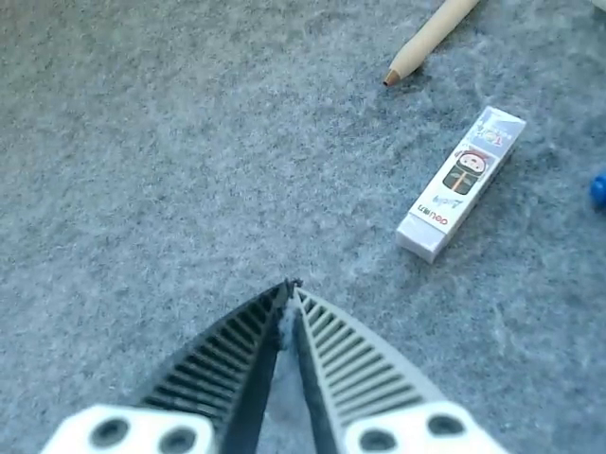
Operator: Suppose you stand behind the camera facing the same way. Which shoulder, right or left, is the eraser at column 455, row 188 farther from?
A: left
B: right
Robot: A: left
Operator: To slide the eraser at column 455, row 188 toward the centre of the photo, which side of it should I push, left or right?
A: left
B: right
Robot: B: right
